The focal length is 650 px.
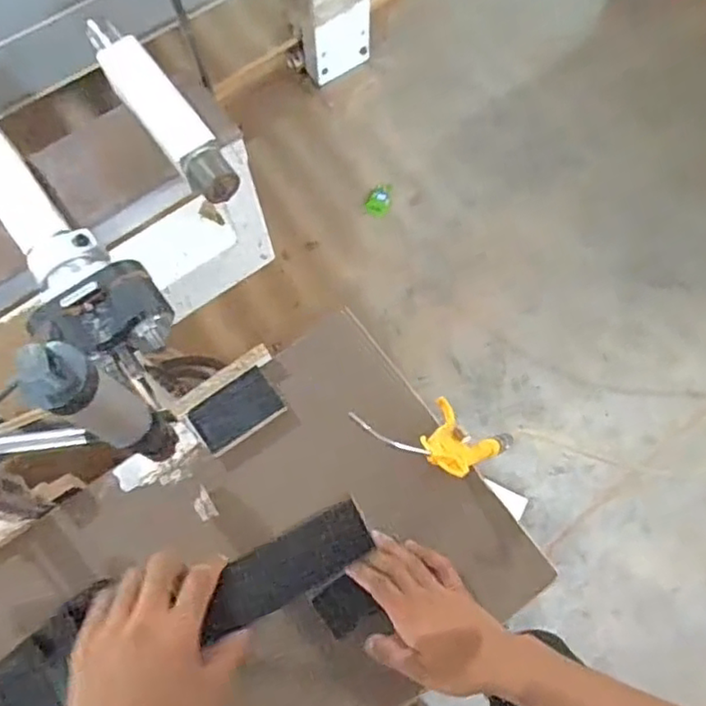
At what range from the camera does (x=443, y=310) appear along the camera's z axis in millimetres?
1680

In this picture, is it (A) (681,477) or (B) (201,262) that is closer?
(B) (201,262)

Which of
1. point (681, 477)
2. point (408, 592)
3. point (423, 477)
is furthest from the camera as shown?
point (681, 477)

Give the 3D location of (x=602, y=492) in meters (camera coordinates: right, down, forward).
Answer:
(0.597, 0.335, 1.536)

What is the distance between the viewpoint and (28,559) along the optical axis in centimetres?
69.6

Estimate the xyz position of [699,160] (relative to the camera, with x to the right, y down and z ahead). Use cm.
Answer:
(94.2, -52.2, 175.4)

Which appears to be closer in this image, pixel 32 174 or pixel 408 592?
pixel 408 592

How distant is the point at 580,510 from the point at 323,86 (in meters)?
1.308

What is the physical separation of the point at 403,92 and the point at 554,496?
43.05 inches

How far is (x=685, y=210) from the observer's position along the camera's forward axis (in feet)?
5.671

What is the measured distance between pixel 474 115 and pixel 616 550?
1101 millimetres

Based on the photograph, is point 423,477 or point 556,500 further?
point 556,500

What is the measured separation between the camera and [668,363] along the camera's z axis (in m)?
1.628

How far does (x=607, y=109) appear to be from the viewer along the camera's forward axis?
1.601 metres

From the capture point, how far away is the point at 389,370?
741mm

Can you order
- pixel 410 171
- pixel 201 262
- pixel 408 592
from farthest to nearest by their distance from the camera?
1. pixel 410 171
2. pixel 201 262
3. pixel 408 592

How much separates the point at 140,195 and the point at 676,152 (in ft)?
4.818

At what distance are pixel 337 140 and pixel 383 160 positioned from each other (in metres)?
0.144

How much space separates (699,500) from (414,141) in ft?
3.666

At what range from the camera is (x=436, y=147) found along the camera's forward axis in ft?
5.465

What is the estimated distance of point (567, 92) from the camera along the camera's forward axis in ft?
5.195

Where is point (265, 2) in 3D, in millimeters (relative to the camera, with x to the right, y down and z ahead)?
(-223, -900, 1705)

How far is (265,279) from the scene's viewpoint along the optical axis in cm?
159.2
